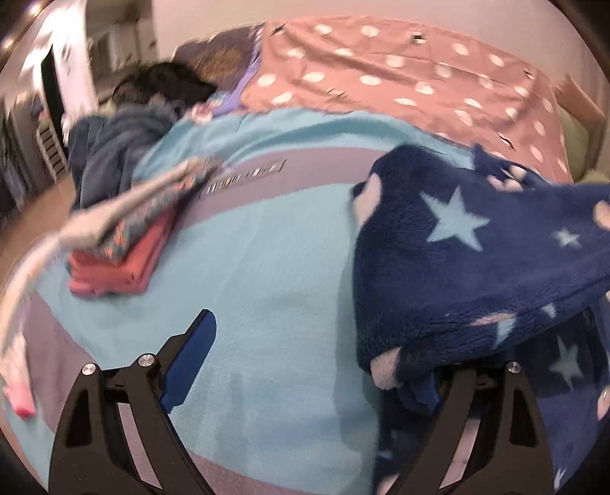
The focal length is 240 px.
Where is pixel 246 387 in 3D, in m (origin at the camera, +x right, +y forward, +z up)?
(-0.033, 0.115, -0.080)

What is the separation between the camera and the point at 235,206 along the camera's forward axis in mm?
291

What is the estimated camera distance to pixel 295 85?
0.667 meters

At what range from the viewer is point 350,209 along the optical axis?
207mm

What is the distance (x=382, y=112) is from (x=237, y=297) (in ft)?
1.881

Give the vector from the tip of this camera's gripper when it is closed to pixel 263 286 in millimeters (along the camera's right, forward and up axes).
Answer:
(-29, 43, 6)

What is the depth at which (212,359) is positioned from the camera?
0.134 m

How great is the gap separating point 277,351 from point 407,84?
877mm

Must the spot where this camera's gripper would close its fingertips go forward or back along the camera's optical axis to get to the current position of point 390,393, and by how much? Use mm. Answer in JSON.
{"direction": "back", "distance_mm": 36}

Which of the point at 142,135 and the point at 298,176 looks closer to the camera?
the point at 298,176

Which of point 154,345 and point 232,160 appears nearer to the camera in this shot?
point 154,345

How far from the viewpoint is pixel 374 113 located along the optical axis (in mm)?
475

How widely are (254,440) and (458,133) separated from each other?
727mm

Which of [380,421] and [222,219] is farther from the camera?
[222,219]

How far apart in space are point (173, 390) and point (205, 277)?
0.165 metres

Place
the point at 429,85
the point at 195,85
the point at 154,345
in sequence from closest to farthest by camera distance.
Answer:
the point at 154,345, the point at 429,85, the point at 195,85

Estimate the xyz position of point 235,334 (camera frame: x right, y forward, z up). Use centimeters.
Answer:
(-4.6, 14.7, -5.9)

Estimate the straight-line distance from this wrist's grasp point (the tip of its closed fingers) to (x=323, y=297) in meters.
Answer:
0.025

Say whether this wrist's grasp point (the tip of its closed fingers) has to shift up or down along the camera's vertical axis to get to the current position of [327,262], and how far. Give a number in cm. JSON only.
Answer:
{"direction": "up", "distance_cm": 2.4}

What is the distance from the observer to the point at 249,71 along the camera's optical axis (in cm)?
74.2

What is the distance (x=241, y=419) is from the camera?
0.332 feet

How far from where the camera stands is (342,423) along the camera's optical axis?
0.093m

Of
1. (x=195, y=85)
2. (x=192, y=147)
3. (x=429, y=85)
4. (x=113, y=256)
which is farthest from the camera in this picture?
(x=195, y=85)

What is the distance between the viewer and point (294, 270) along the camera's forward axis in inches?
6.91

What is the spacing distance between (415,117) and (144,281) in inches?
26.94

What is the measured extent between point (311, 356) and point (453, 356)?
0.082 metres

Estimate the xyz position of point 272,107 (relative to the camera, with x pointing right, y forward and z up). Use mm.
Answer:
(-94, 630, 434)
